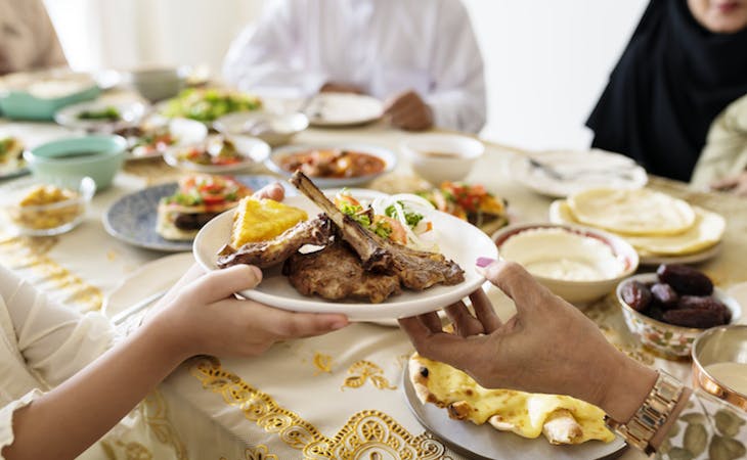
distance from camera to the grilled meat at pixel (385, 249) (cm): 68.9
length of the white plate at pixel (395, 307) (cm): 24.9
true length of the yellow flatbread on plate at pixel (662, 244) (cm): 20.5
